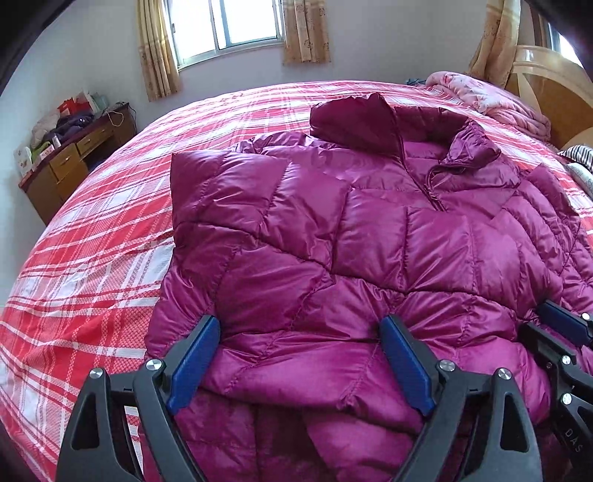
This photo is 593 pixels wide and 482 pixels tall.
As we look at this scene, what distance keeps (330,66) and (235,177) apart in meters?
1.923

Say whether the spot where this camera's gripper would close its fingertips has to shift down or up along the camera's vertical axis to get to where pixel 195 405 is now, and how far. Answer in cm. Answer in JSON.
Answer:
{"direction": "down", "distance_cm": 3.6}

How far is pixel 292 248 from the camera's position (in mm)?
118

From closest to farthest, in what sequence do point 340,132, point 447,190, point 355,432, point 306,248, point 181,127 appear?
point 355,432
point 306,248
point 447,190
point 340,132
point 181,127

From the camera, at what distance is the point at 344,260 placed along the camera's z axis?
0.121m

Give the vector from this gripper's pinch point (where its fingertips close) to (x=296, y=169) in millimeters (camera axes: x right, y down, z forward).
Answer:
(-1, -93, 18)

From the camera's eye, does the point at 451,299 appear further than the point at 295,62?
No

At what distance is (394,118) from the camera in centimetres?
18.0

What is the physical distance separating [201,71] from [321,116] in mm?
1913

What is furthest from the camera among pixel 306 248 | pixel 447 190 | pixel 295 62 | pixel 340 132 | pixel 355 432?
pixel 295 62

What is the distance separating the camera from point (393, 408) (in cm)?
7.1

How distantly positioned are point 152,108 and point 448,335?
7.746ft

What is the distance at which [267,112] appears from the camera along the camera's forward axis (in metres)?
0.447

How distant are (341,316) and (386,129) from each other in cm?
19.1

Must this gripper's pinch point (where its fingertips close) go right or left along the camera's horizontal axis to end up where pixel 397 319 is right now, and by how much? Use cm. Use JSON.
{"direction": "right", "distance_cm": 4.7}

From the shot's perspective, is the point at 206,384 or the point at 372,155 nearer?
the point at 206,384

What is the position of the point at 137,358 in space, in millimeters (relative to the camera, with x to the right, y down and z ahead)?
(-103, 66, 110)

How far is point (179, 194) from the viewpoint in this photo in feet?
0.475

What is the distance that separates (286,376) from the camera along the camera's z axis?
0.085m

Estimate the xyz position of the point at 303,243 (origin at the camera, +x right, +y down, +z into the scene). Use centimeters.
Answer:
(0.3, -0.6, 12.1)

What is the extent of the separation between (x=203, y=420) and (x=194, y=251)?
91mm

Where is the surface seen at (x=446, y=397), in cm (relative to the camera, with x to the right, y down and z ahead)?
(4.8, 4.6, 5.2)

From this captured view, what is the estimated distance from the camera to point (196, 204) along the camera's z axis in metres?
0.130

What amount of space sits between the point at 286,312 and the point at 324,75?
1.982 meters

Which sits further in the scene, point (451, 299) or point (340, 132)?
point (340, 132)

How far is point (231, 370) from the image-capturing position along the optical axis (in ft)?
0.303

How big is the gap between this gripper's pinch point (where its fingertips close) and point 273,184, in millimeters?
80
